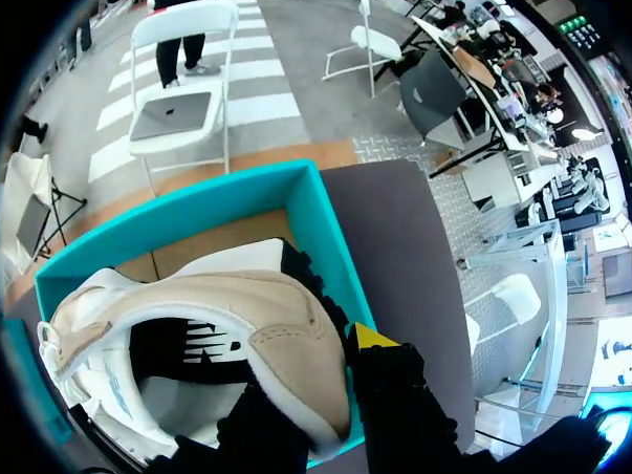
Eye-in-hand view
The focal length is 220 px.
**Question:** depth of pixel 499,159
Use feet. Digits only.
**Answer:** 4

**Question:** How much distance separates the camera from pixel 385,107 in feet? Digits only.
**Answer:** 5

**Question:** What depth would a depth sensor at the camera report for pixel 484,173 in feet? Digits only.
**Answer:** 5

**Question:** the depth at pixel 411,87 in feet? Digits only.
**Answer:** 3

